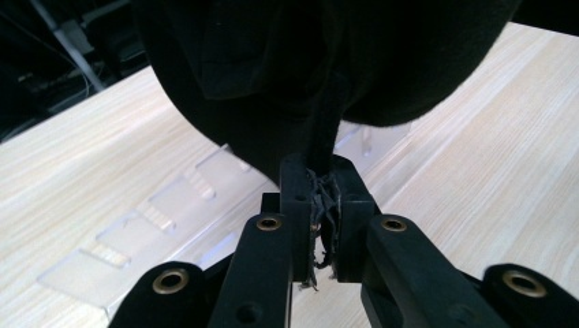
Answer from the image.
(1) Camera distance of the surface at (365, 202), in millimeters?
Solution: 78 millimeters.
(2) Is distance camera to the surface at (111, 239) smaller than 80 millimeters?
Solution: No.
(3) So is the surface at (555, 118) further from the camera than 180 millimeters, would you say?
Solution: Yes.
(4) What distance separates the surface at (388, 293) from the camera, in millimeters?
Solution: 72 millimeters.
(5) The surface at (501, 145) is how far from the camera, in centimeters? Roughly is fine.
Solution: 27 centimeters.
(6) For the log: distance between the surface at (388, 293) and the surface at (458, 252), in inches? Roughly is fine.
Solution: 7 inches.
